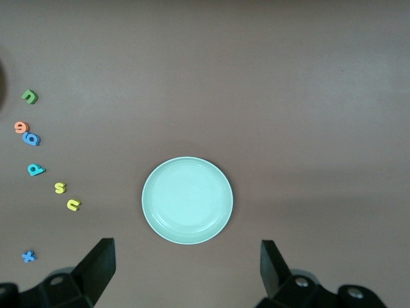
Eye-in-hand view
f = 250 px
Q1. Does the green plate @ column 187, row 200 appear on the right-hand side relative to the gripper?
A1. no

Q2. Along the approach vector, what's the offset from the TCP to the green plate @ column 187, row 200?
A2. about 0.389 m

